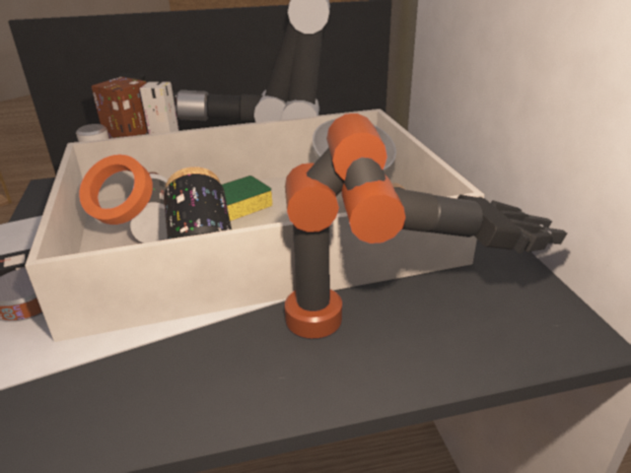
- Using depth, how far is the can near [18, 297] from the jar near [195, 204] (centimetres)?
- About 27.0 cm
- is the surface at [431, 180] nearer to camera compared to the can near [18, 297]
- No
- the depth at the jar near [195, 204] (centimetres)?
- About 67.9 cm
